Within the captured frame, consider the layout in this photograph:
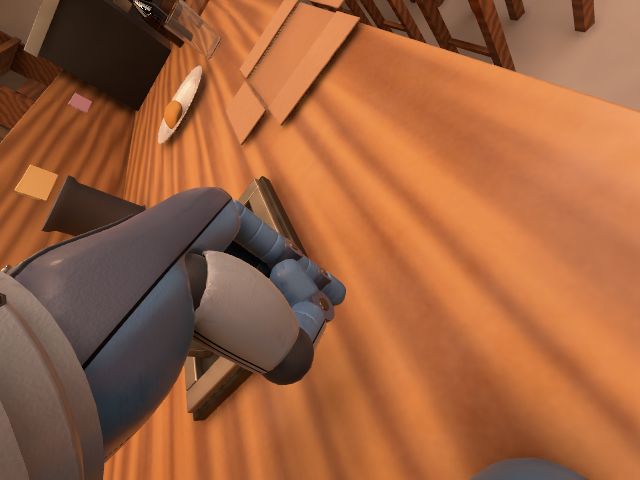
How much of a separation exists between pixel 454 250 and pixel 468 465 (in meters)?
0.104

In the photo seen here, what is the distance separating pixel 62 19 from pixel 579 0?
77.11 inches

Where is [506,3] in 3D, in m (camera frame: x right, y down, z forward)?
(0.886, -1.124, 1.411)

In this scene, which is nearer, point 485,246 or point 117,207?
point 485,246

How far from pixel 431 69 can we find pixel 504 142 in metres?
0.097

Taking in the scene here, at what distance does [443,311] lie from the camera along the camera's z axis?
166mm

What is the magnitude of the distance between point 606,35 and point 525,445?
1714 mm

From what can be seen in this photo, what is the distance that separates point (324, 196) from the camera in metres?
0.269

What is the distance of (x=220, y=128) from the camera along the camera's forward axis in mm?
523

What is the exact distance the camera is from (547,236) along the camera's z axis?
144mm

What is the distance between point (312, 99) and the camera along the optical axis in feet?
1.115

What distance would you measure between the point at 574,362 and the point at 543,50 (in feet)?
5.671

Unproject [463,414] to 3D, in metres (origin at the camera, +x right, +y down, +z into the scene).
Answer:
(0.069, 0.084, 0.144)

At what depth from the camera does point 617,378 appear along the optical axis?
0.374 ft

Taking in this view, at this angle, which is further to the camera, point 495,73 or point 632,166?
point 495,73

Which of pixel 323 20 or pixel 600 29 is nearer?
pixel 323 20

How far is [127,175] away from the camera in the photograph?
1019 millimetres

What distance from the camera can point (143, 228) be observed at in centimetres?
7.4

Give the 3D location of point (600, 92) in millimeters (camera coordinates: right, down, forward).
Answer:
(1052, -553, 1113)

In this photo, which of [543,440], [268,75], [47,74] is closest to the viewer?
[543,440]

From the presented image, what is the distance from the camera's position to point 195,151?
22.78 inches

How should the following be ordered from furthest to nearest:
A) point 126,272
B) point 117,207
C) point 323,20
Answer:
point 117,207 > point 323,20 > point 126,272
